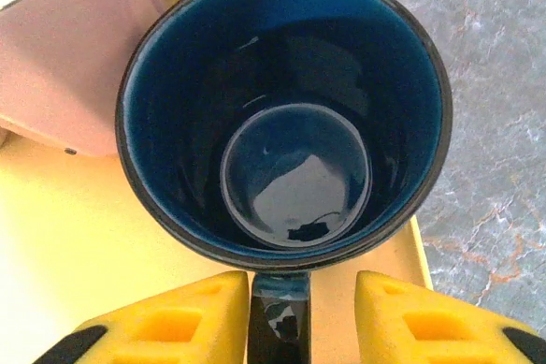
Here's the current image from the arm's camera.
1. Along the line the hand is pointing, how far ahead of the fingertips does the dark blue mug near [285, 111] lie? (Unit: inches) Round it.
3
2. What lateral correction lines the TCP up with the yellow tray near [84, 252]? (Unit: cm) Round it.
left 10
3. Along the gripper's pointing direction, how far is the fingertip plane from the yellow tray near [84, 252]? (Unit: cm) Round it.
6
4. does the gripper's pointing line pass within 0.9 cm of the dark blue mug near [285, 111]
No
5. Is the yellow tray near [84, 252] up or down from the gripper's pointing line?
down
